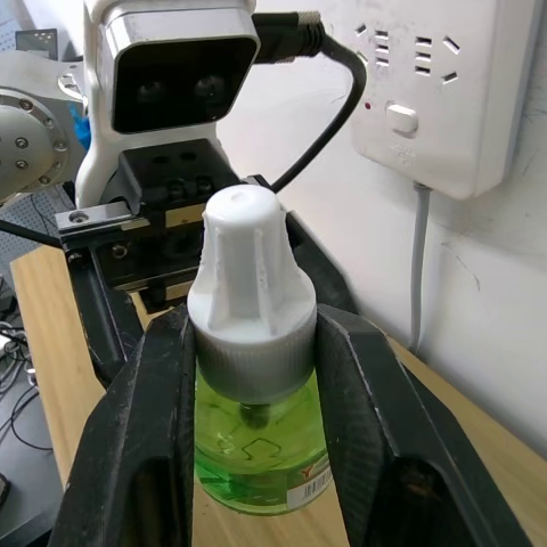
The length of the white cap is about five centimetres.
In this photo, of the white cap and the new green liquid bottle, the more distant one is the new green liquid bottle.
The white cap and the new green liquid bottle are four centimetres apart.
